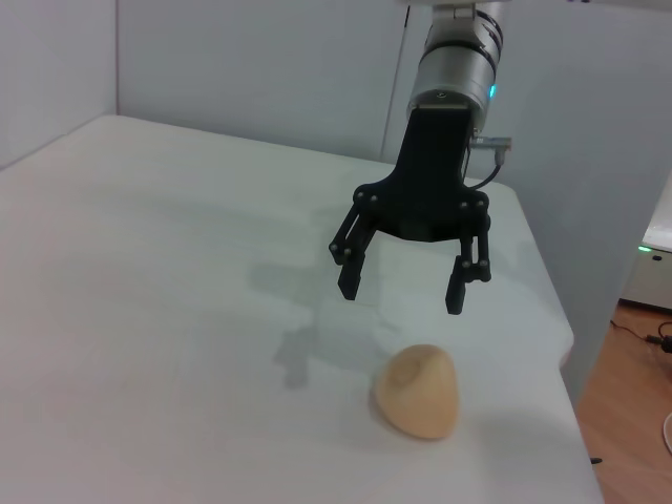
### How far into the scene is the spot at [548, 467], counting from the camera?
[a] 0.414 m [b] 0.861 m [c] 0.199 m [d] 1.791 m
a

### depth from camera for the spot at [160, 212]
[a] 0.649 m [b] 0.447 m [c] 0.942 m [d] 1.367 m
a

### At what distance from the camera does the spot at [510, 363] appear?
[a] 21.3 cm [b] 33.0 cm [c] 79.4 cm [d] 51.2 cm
d

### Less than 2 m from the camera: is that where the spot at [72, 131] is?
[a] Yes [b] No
a

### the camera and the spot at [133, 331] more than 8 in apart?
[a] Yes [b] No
a

